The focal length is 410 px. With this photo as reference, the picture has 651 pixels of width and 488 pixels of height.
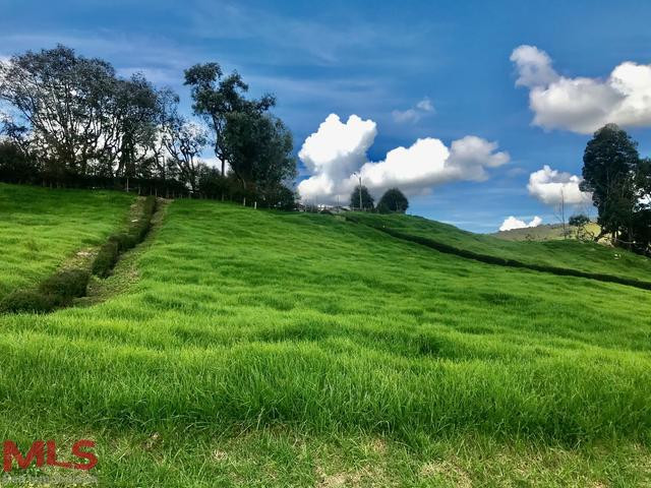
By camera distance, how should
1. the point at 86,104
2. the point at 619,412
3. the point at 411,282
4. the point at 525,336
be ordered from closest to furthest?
1. the point at 619,412
2. the point at 525,336
3. the point at 411,282
4. the point at 86,104

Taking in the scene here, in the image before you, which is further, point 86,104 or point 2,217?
point 86,104

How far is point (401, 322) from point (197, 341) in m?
5.13

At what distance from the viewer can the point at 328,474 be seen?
3.16 m

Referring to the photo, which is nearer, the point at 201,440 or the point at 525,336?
the point at 201,440

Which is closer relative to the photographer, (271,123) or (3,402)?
(3,402)

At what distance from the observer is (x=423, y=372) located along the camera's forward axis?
4797 mm

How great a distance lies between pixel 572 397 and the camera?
4.19 metres

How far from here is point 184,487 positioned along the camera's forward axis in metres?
2.89

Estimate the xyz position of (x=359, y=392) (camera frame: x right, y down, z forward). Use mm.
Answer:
(337, 1472, 4008)

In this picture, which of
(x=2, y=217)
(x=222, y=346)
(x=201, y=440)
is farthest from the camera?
(x=2, y=217)

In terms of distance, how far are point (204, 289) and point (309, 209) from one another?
63913 mm

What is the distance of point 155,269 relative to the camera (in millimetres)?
15820

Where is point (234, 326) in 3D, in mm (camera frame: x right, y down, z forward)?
(-1704, 1552, 7594)

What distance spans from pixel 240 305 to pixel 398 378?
755cm

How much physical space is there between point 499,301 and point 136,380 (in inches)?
611

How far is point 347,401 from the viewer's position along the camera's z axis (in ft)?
12.9

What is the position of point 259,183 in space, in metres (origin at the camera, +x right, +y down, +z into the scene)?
(-10.88, -10.03, 67.25)

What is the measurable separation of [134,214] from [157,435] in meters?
39.6

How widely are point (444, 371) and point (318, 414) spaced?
179cm

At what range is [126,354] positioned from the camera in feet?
16.4

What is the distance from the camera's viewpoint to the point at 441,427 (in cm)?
369

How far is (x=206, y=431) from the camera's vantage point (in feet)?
11.8
